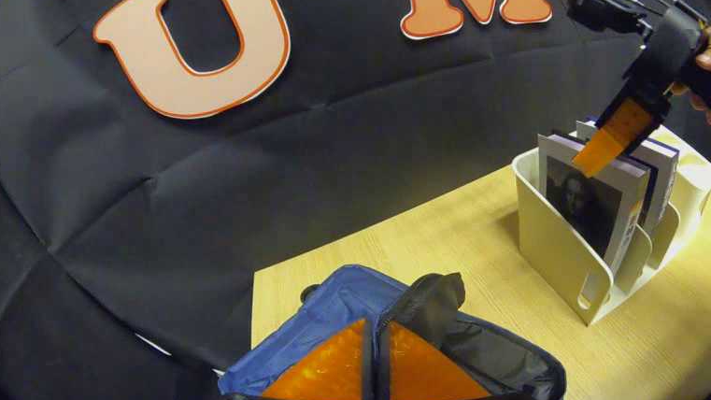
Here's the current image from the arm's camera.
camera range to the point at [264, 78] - 42.2 cm
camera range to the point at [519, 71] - 52.2 cm
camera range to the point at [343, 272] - 42.0 cm
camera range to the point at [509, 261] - 46.3 cm
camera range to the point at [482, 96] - 54.2 cm
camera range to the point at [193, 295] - 57.1 cm
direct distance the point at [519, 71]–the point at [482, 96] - 12.3 cm
